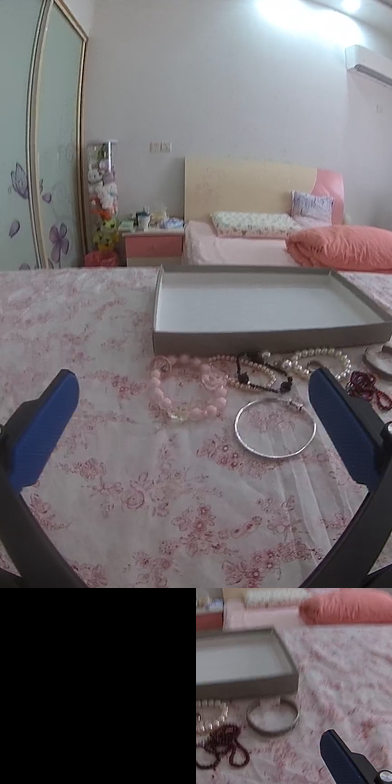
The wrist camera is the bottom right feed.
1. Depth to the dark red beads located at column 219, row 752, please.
Roughly 20 cm
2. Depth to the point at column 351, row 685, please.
Roughly 32 cm
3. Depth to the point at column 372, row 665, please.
Roughly 37 cm
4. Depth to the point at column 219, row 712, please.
Roughly 26 cm
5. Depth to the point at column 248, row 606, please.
Roughly 174 cm
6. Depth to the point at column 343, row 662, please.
Roughly 38 cm
